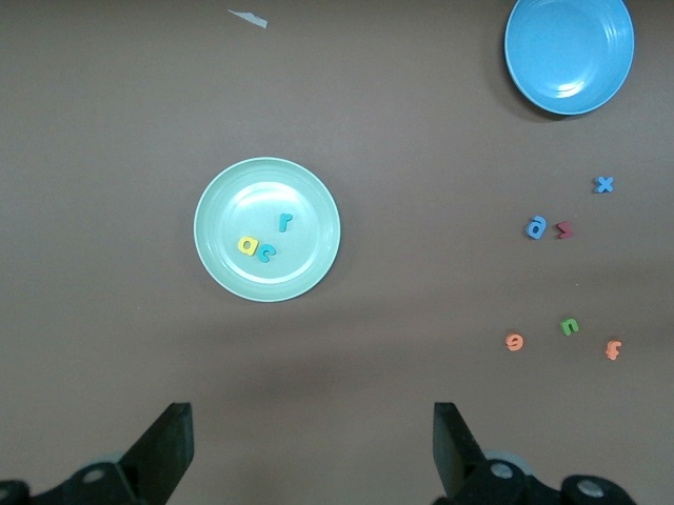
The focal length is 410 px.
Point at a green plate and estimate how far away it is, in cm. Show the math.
Pixel: (249, 200)
Edge pixels: (194, 229), (339, 229)
Span in the image = 339 - 194 = 145 px
True span ≈ 19.7 cm
Distance from the camera = focal length * true span / span in the image = 410 * 19.7 / 145 = 55.7 cm
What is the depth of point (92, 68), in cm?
53.7
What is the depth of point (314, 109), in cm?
57.4
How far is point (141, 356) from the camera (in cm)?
57.7
